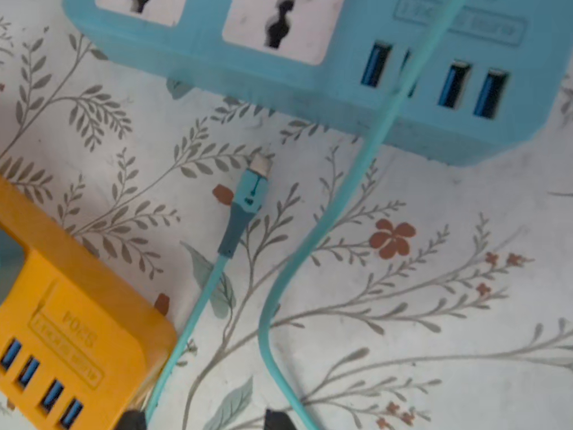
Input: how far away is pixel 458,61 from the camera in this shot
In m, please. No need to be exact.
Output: 0.12
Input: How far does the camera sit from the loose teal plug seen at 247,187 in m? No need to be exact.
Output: 0.15
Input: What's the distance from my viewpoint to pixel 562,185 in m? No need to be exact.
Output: 0.15
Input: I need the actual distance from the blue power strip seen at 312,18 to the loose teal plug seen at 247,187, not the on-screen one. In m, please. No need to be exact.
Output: 0.06
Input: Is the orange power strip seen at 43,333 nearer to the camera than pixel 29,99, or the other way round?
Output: orange power strip seen at 43,333
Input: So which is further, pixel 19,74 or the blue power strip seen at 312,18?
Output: pixel 19,74
